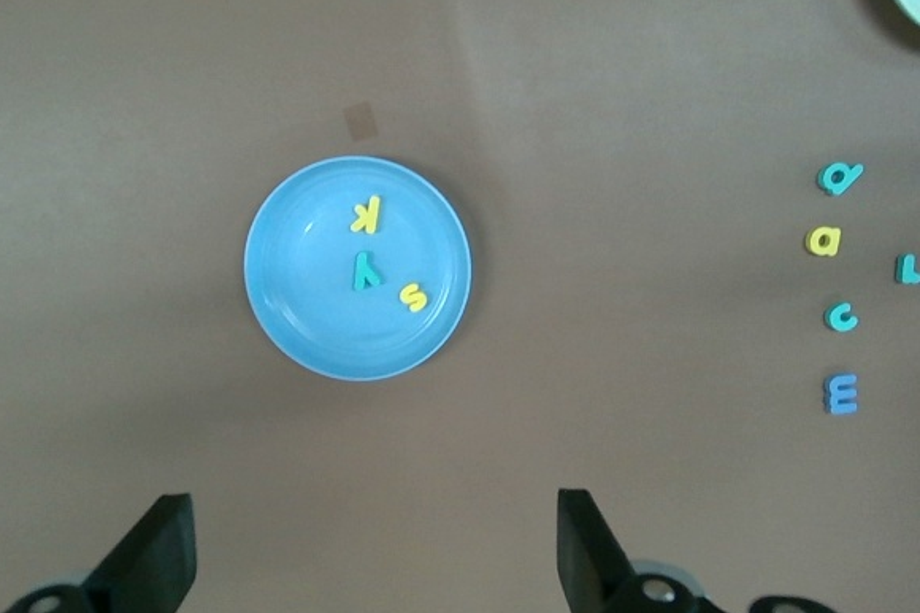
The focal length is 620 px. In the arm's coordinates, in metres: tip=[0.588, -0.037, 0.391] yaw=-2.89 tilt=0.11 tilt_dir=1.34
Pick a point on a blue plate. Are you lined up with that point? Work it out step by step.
Blue plate: pixel (286, 312)
Where the gripper would land: (427, 260)
Error right in the picture ≈ -0.129 m
Error up in the picture ≈ -0.044 m
Picture right, in the arm's axes = (cos(yaw), sin(yaw)) = (cos(-2.89), sin(-2.89)) = (-0.969, -0.249)
Picture up, in the arm's axes = (-sin(yaw), cos(yaw)) = (0.249, -0.969)
Move = error right × picture right + error up × picture up = -0.129 × (-0.969, -0.249) + (-0.044) × (0.249, -0.969) = (0.114, 0.075) m
Target = tip + move = (0.588, -0.037) + (0.114, 0.075) = (0.702, 0.038) m
Distance to move = √(0.114² + 0.075²) = 0.136 m
Lined up (within 0.02 m)? 0.136 ≥ 0.02, so no
